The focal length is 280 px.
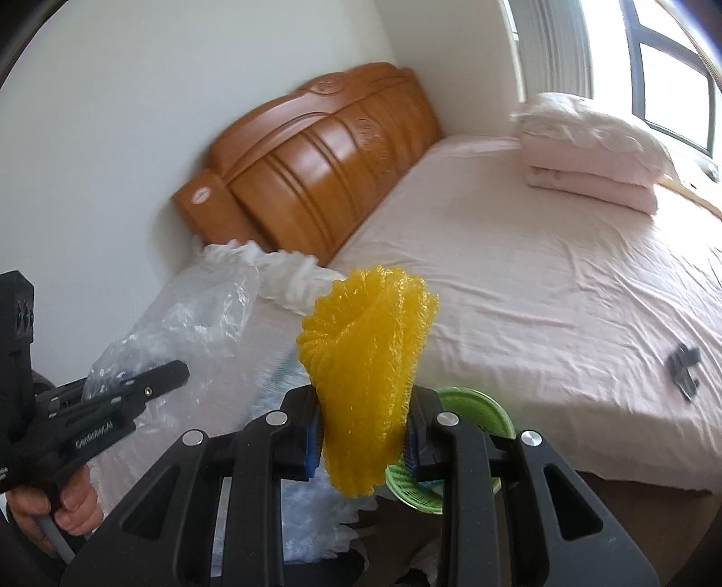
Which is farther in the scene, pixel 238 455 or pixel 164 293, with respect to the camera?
pixel 164 293

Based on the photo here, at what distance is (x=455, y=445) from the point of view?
0.215ft

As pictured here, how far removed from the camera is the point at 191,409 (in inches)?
13.65

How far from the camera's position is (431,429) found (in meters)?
0.08

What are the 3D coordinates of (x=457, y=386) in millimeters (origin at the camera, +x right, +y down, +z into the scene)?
(217, 200, 574)

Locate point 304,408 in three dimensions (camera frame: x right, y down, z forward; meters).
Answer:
(-0.019, 0.039, 0.090)

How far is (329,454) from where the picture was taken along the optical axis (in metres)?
0.09

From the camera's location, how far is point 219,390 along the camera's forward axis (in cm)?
35.5

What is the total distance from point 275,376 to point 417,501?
37.3cm

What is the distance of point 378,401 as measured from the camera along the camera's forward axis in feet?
0.27

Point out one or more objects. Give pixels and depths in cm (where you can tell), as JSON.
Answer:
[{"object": "yellow foam net", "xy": [368, 361]}, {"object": "pink sheet", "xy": [542, 289], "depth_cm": 63.5}, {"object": "green basket", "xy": [479, 411], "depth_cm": 53.4}, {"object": "wooden headboard", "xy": [316, 167], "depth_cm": 86.4}]

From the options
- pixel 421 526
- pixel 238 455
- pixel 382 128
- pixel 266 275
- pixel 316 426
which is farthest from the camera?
pixel 382 128

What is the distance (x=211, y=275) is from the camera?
1.927 ft

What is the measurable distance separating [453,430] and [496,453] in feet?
0.05

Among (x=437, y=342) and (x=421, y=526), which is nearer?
(x=437, y=342)

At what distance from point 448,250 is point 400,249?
16.3 centimetres

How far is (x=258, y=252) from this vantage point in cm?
55.7

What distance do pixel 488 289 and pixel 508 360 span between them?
219 millimetres
